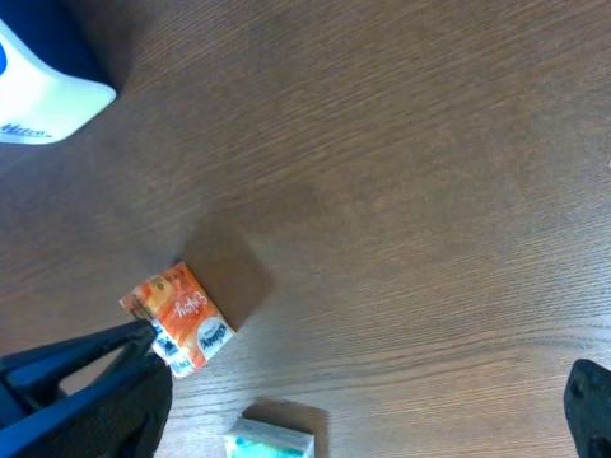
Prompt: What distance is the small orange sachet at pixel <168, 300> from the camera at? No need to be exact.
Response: Approximately 30 centimetres.

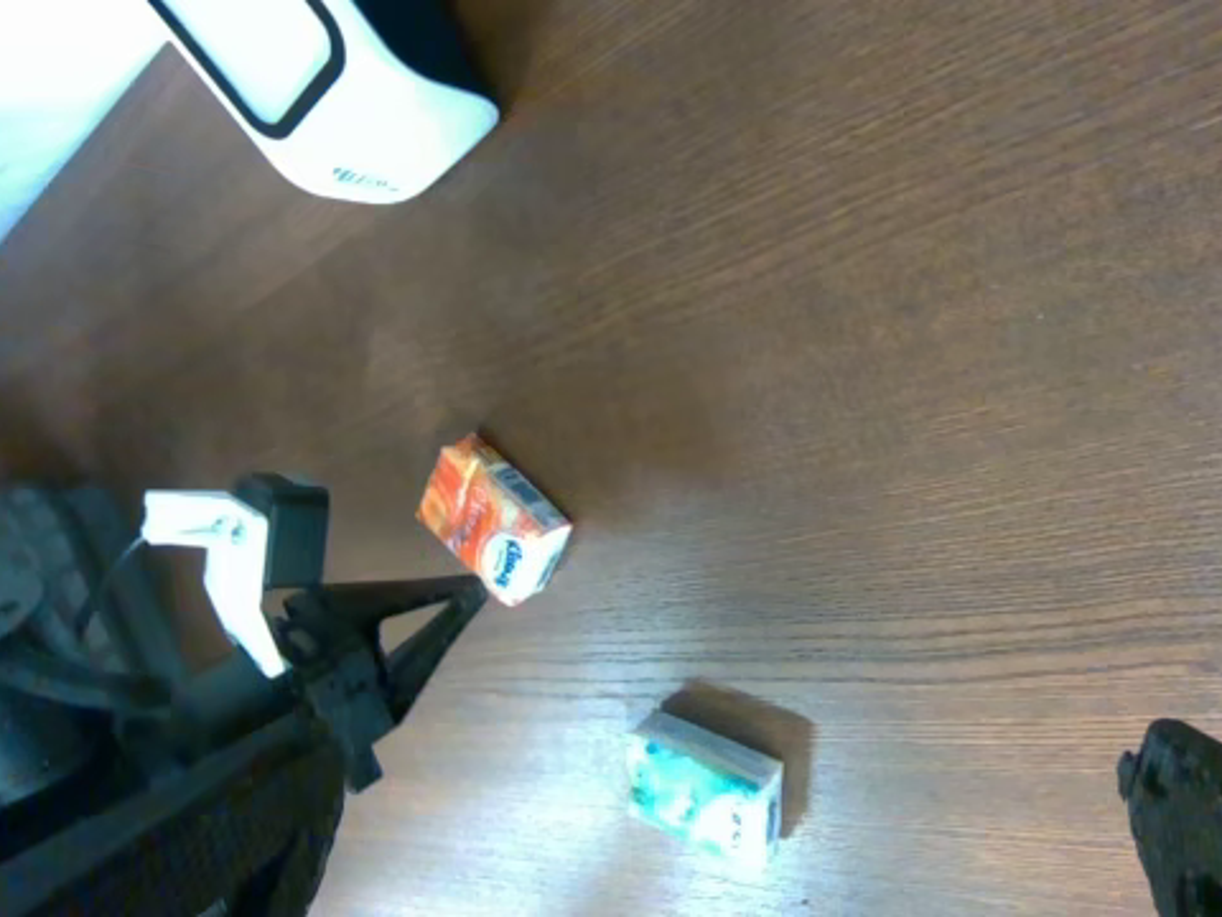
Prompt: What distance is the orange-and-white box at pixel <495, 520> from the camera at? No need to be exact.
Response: Approximately 40 centimetres.

